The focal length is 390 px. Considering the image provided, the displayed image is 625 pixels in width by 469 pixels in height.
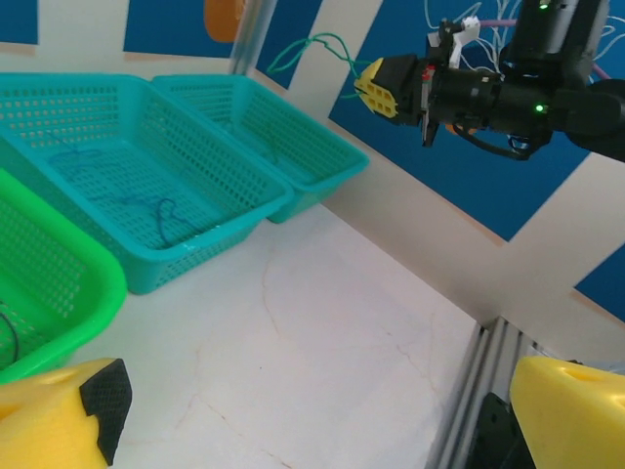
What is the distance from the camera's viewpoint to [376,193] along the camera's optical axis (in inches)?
30.63

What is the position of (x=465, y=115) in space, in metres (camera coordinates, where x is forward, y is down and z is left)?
(0.383, -0.118, -0.153)

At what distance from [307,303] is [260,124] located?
0.462m

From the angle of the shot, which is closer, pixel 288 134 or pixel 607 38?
pixel 607 38

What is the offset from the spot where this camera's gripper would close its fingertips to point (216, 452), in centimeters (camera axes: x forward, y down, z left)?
(25.0, 16.2, 8.9)

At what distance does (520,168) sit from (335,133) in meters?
0.349

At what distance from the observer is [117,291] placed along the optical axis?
1.033 feet

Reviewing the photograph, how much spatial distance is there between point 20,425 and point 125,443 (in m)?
0.314

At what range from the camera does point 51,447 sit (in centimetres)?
6.9

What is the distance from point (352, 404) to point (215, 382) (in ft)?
0.520

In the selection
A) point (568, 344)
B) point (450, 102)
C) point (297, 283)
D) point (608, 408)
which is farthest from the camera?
point (568, 344)

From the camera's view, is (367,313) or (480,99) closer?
(480,99)

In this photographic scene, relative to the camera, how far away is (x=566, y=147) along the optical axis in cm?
58.8

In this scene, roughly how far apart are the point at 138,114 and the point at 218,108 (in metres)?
0.207

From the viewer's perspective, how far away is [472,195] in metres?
0.684

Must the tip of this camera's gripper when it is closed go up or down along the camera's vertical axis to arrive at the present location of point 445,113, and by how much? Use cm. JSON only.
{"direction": "up", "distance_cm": 15.8}

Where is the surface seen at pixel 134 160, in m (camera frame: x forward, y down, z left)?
(0.610, -0.117, 0.285)

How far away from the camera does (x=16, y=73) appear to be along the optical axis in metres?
0.479

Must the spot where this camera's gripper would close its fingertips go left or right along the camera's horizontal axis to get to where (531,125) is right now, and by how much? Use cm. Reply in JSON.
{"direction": "right", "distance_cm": 20.4}

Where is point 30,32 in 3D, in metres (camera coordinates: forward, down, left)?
(0.500, -0.264, 0.371)

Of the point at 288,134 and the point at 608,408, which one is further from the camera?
the point at 288,134

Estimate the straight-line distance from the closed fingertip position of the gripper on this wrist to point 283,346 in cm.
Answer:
38.4

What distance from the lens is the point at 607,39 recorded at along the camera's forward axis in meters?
0.511

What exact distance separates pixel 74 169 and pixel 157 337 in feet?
0.971

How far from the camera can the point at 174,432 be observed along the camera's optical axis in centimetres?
34.2

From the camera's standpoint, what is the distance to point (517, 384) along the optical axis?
0.093m

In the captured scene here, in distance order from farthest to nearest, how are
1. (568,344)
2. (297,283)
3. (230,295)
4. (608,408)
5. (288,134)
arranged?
(288,134) > (568,344) > (297,283) > (230,295) > (608,408)
